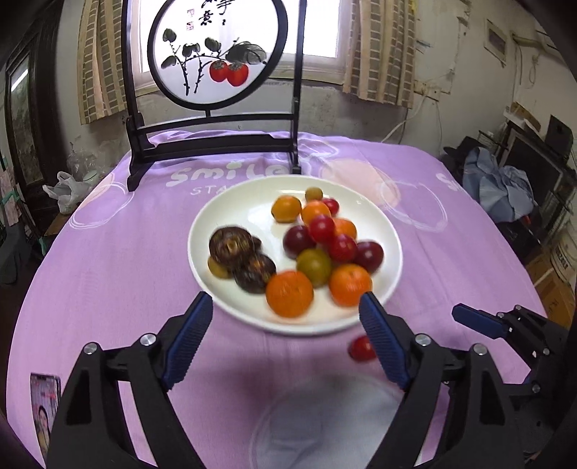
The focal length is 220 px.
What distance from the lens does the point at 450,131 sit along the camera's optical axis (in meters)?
0.937

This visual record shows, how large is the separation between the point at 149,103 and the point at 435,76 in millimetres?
1477

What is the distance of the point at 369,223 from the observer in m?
0.298

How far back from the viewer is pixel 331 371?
17.4 cm

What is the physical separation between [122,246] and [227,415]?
0.259 m

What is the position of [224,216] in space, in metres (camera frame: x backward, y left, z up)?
(-0.299, 0.084, 0.029)

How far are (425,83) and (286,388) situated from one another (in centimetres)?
133.5

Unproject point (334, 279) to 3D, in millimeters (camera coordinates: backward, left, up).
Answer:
(-206, -47, -40)

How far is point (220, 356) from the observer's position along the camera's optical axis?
17.9 cm

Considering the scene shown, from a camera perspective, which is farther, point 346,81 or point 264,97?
point 264,97

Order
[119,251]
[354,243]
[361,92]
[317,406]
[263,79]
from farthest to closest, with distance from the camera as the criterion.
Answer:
[361,92]
[263,79]
[119,251]
[354,243]
[317,406]

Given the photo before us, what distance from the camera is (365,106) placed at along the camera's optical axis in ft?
2.963

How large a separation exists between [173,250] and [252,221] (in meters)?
0.116

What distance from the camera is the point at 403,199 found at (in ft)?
1.181

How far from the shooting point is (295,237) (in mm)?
241

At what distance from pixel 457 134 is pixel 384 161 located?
3.467 ft

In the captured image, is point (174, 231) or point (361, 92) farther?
point (361, 92)

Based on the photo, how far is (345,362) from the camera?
18.0 cm

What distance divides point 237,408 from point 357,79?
1.029 metres

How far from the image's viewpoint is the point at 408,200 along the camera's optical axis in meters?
0.361

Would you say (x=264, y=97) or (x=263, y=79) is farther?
(x=264, y=97)

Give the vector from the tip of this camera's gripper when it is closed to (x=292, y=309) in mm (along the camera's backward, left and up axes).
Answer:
(-56, -6, -28)

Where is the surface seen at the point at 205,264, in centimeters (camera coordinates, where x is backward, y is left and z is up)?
(-22.9, 8.7, -3.0)

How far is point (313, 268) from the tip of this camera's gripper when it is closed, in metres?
0.086

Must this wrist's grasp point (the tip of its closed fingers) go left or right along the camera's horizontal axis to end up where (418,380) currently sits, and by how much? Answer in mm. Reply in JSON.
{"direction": "right", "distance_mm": 43}

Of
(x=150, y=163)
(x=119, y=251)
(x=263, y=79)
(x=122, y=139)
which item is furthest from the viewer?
(x=122, y=139)

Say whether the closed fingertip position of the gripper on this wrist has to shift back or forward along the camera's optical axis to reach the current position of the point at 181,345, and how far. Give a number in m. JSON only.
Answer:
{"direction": "back", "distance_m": 0.056}
